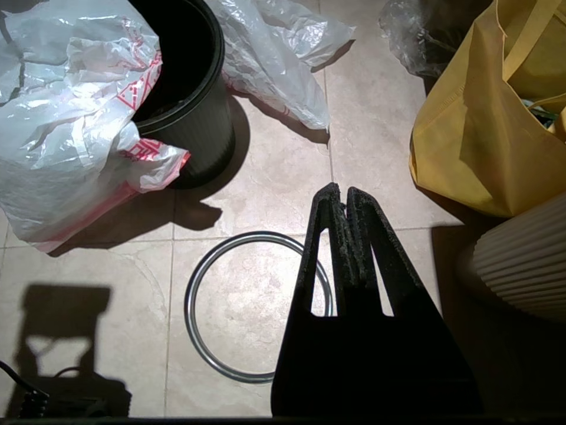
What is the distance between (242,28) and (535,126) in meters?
0.481

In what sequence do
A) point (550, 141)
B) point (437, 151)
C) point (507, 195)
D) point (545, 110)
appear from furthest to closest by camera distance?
point (437, 151), point (507, 195), point (545, 110), point (550, 141)

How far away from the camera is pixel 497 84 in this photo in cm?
44.3

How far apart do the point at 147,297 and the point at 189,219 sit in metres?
0.155

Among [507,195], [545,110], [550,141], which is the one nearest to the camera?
[550,141]

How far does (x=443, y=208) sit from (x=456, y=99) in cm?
21.9

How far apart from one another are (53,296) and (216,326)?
295mm

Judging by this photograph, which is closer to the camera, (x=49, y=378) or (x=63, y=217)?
(x=63, y=217)

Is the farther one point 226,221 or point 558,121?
point 226,221

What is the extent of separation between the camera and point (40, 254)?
28.51 inches

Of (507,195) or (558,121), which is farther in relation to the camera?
(507,195)

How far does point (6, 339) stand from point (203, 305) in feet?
1.103

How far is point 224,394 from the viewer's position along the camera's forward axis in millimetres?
631

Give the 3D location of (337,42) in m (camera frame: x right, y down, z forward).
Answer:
(0.113, -0.351, 0.778)

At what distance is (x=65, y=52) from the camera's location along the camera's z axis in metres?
0.470

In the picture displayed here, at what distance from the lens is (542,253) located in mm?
440

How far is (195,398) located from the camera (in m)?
0.632

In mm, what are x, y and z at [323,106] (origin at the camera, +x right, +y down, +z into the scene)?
(80, -210, 754)

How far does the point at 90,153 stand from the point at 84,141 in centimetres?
1.4

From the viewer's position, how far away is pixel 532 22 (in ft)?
1.466

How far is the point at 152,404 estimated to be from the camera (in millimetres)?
635

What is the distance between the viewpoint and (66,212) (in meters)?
0.491

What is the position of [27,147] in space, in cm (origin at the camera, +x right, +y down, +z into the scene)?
(-27.9, -7.1, 43.8)
